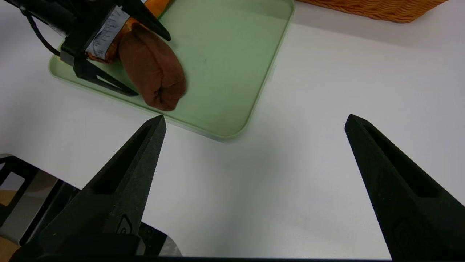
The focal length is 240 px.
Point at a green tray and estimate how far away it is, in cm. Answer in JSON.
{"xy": [228, 32], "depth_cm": 39.0}
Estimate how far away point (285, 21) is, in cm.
38.1
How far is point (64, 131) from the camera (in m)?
0.380
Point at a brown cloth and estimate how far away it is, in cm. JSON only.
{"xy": [149, 59], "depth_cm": 31.3}
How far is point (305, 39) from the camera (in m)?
0.368
